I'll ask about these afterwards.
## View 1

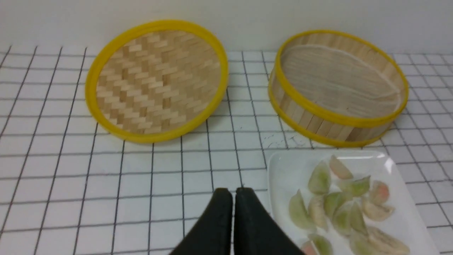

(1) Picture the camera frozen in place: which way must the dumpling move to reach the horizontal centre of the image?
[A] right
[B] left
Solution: B
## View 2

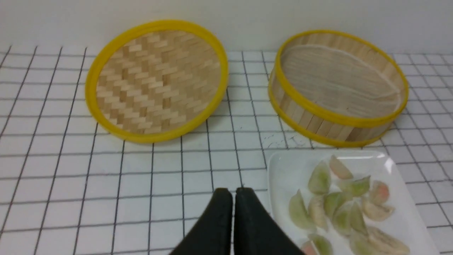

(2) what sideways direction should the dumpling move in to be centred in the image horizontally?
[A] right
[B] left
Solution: B
